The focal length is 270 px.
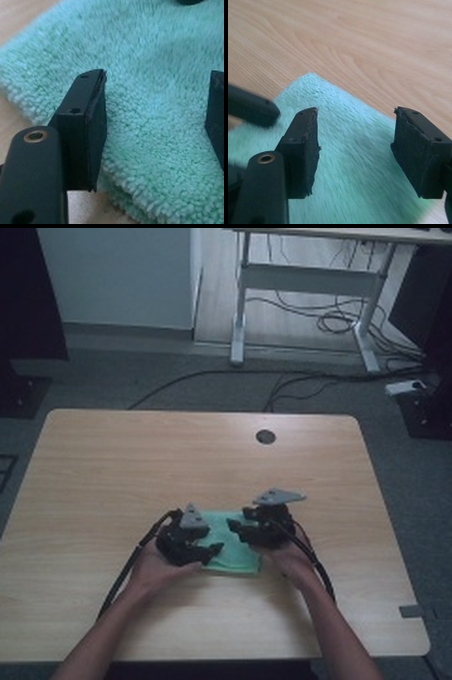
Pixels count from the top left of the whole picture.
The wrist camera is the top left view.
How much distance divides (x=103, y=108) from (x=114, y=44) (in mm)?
36

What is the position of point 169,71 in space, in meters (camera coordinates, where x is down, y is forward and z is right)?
(-0.017, 0.111, 0.024)

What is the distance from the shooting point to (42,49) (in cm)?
10.9

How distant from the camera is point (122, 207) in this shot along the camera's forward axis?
107 millimetres

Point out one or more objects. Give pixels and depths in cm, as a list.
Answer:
- towel [169,59]: 11.4 cm

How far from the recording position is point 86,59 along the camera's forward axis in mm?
110

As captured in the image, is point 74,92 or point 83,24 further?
point 83,24

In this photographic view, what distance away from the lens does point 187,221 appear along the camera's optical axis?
7.9 centimetres

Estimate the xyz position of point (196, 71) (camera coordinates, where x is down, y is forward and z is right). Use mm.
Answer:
(-17, 112, 36)

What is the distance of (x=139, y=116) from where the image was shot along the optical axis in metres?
0.10

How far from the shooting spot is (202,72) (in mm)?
112

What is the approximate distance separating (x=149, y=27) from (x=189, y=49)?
0.02 meters

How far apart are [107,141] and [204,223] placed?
0.04 metres

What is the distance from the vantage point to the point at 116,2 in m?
0.12

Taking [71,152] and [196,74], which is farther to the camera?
[196,74]

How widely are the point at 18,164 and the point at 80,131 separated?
0.058 feet

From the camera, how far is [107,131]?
3.79 inches

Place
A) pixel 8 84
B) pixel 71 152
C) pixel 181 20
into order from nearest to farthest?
pixel 71 152, pixel 8 84, pixel 181 20
